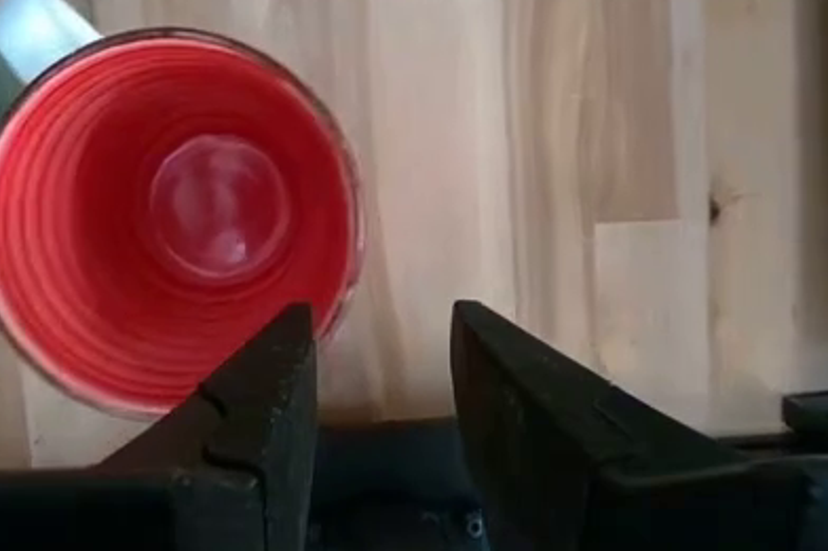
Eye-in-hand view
(1) If the red mug stays put and the white handle is nudged sideways toward it, is the white handle nudged left or right?
Solution: right
(2) To tow the red mug toward the nearer side edge of the picture, do you pull it left?
Solution: yes
(3) Treating the picture as a map oriented with north at the top, which is further south: the white handle or the red mug?
Solution: the red mug
(4) Suppose the image is a map with north at the bottom. Is the red mug north of the white handle?
Solution: yes
(5) Would it be wrong to say the white handle is in the right half of the picture?
Solution: yes
